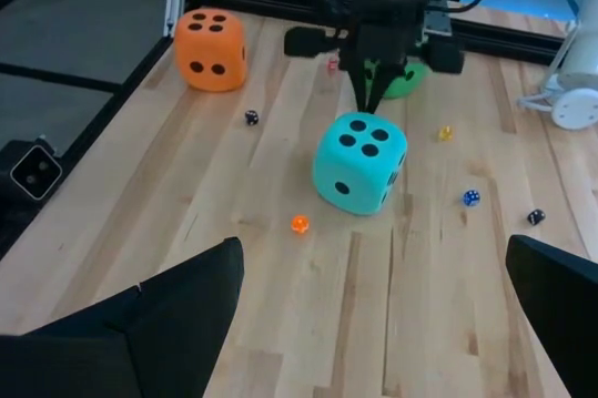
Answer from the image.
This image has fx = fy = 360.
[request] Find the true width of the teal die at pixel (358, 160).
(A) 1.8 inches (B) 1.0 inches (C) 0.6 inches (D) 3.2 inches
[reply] D
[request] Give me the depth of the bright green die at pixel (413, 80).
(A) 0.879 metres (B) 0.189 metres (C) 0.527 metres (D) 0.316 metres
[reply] C
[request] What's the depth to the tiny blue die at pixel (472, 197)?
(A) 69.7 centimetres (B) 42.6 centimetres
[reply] B
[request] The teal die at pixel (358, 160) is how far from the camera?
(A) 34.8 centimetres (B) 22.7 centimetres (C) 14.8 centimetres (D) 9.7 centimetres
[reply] A
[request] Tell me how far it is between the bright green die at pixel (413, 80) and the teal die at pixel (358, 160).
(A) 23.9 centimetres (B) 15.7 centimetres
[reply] A
